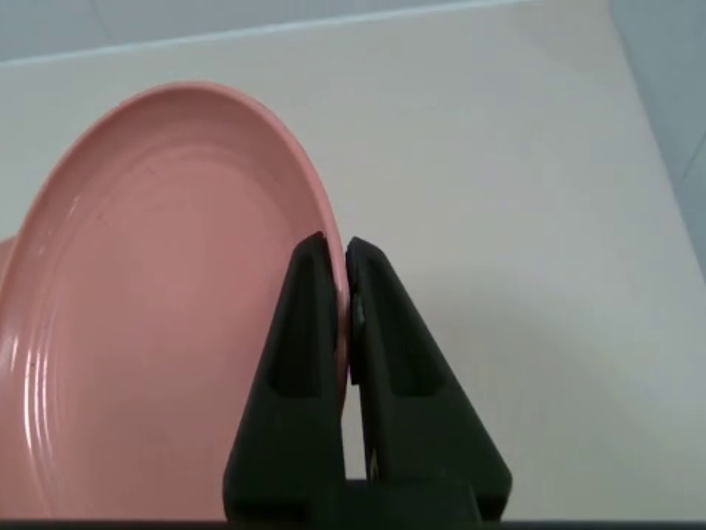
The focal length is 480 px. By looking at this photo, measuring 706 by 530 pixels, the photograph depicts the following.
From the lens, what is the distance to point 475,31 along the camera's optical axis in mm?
509

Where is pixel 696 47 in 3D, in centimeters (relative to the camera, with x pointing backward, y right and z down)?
(-57.8, 38.3, -24.5)

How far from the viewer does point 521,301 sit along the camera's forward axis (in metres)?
0.306

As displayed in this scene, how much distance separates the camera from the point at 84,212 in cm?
17.0

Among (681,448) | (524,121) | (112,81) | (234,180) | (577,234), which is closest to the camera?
(234,180)

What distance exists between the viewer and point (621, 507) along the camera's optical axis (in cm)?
23.2

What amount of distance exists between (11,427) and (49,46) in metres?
0.732

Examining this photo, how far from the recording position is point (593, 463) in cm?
24.4

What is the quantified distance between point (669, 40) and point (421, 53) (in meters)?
0.297

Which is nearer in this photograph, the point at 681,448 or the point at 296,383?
the point at 296,383

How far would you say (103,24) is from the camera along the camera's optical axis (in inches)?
25.14

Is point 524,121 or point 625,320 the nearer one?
point 625,320

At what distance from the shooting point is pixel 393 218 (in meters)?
0.364

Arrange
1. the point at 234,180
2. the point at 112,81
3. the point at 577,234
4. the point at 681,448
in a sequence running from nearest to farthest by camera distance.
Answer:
the point at 234,180 < the point at 681,448 < the point at 577,234 < the point at 112,81

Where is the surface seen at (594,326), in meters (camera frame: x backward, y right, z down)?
(-0.288, 0.136, 0.035)

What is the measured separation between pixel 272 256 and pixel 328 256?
32 millimetres

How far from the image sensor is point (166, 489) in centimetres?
14.1

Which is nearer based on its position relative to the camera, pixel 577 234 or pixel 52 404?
pixel 52 404

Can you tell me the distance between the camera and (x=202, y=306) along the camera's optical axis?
149 mm

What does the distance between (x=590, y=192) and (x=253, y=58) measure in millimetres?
399

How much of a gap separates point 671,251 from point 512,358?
12.3cm

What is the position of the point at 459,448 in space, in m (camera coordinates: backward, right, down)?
(-0.074, 0.016, 0.028)

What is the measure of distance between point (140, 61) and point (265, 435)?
67.4 cm
